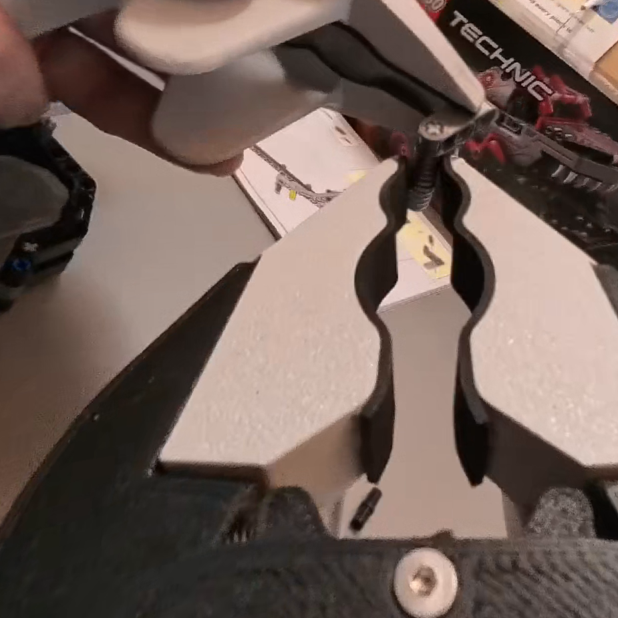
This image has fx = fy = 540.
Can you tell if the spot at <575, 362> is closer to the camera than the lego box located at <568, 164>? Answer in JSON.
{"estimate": true}
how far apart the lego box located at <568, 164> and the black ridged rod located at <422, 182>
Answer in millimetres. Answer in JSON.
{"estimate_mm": 229}
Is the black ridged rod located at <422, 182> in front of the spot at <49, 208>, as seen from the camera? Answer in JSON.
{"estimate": true}
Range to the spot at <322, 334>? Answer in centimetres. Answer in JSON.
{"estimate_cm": 8.4}
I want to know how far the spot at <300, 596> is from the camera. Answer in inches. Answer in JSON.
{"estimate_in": 2.2}
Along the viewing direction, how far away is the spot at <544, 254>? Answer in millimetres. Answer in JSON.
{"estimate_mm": 90}
